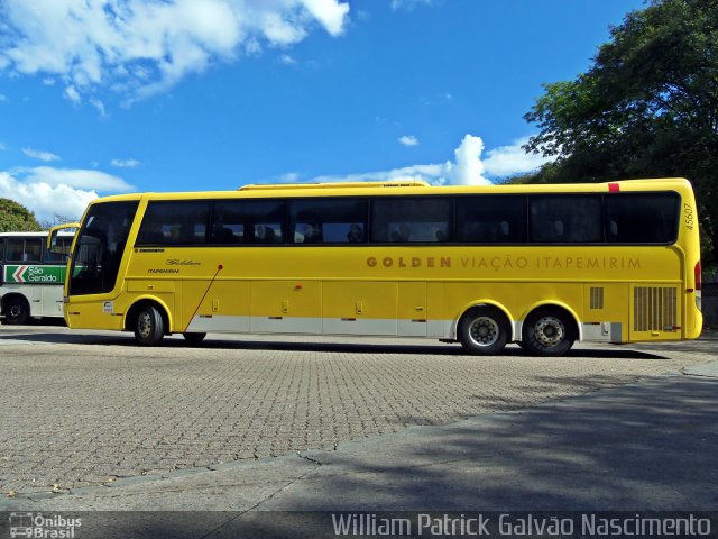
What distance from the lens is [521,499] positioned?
3.99m

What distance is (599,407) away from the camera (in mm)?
7047

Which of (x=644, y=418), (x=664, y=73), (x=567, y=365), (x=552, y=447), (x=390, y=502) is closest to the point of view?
(x=390, y=502)

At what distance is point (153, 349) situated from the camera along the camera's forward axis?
46.9ft

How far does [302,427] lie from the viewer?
6031 mm

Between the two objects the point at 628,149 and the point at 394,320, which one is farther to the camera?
the point at 628,149

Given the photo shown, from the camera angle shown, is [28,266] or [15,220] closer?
[28,266]

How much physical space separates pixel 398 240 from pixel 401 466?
9255 millimetres

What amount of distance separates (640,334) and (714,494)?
936 cm

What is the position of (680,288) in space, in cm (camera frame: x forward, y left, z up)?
(1246, -675, -39)

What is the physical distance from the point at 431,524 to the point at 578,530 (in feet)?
2.84

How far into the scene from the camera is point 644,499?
3.97 meters

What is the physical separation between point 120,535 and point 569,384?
709 cm

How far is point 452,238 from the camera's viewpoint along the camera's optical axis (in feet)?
44.0

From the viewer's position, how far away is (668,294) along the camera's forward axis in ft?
41.1

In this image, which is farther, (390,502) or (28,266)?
(28,266)

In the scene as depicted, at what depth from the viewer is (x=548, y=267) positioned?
13.0m

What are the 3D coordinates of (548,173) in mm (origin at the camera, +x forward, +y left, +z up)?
(33500, -10678, 5418)

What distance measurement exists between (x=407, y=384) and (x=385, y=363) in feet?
10.0

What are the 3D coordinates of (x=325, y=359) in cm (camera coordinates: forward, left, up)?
(1244, 69, -189)

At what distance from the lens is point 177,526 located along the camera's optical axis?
3.54 metres

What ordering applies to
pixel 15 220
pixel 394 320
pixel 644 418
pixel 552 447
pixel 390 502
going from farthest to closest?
1. pixel 15 220
2. pixel 394 320
3. pixel 644 418
4. pixel 552 447
5. pixel 390 502

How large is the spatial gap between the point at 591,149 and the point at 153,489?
25.3 m
